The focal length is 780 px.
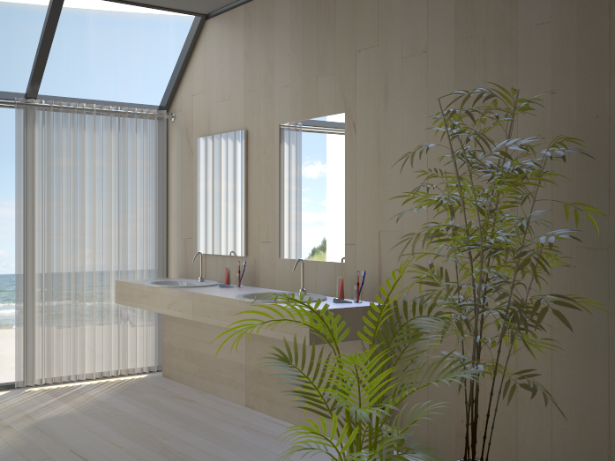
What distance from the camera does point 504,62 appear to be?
3.61m

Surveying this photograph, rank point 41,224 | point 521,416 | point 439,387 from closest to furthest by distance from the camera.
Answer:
point 521,416 → point 439,387 → point 41,224

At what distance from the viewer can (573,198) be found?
3.34 meters

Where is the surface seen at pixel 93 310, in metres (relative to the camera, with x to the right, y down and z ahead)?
(-1.61, 0.60, 5.79)

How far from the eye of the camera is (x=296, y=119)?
4.88 metres

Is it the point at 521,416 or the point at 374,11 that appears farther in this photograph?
the point at 374,11

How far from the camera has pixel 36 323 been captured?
558cm

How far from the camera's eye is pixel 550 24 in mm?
3420

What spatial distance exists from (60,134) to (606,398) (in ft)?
13.4

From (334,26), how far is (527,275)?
1925 millimetres

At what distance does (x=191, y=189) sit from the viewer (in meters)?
5.96

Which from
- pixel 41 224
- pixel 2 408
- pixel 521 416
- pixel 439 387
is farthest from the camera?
pixel 41 224

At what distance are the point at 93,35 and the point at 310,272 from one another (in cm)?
1242

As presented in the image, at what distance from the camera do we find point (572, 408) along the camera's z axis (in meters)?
3.35

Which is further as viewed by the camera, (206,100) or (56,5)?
(206,100)

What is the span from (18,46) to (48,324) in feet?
36.4

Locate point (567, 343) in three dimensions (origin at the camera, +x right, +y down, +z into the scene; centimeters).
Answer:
(109, 47, 337)

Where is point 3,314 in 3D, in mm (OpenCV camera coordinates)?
(-5965, 1649, 15043)

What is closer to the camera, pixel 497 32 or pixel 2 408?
pixel 497 32

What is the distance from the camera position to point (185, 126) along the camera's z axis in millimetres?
6032

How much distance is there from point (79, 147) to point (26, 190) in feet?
1.70

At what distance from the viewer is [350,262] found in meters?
4.48

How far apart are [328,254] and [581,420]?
1785 millimetres
